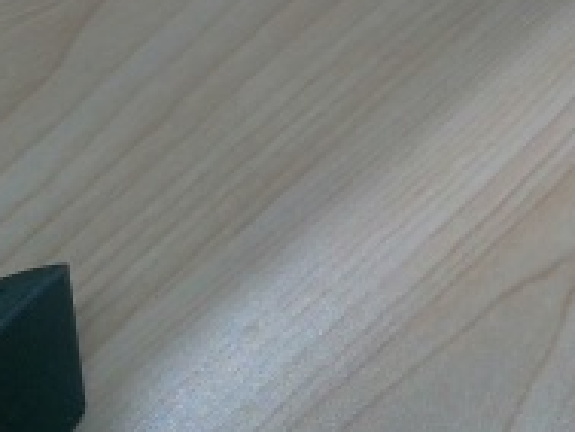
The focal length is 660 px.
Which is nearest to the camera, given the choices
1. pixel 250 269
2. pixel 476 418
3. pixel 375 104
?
pixel 476 418

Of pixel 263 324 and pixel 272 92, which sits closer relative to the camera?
pixel 263 324

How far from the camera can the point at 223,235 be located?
0.141m

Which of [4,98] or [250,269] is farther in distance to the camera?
[4,98]

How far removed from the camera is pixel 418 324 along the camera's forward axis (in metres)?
0.126

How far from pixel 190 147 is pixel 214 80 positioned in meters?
0.025

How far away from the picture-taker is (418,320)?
12.6 cm

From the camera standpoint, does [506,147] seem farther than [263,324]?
Yes

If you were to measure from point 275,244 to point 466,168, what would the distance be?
0.049 meters

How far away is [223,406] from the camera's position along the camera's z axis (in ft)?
0.378

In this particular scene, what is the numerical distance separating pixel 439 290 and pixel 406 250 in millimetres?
12

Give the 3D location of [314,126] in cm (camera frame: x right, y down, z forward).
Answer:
(0.7, -2.2, 16.2)

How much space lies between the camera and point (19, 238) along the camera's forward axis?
14.2 centimetres

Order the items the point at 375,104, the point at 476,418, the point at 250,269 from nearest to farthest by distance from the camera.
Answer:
the point at 476,418
the point at 250,269
the point at 375,104

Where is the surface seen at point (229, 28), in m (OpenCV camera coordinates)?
(-0.016, -0.052, 0.188)

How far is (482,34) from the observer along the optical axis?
184mm

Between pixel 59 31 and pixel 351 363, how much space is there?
0.422 ft

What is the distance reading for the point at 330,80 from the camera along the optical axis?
0.173 m

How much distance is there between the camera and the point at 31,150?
0.159 metres

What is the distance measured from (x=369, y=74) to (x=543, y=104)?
1.77 inches

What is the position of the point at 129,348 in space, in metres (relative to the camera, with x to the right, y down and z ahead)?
(-0.030, 0.025, 0.124)

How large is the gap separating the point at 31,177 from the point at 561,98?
5.15 inches

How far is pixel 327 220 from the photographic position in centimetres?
14.3
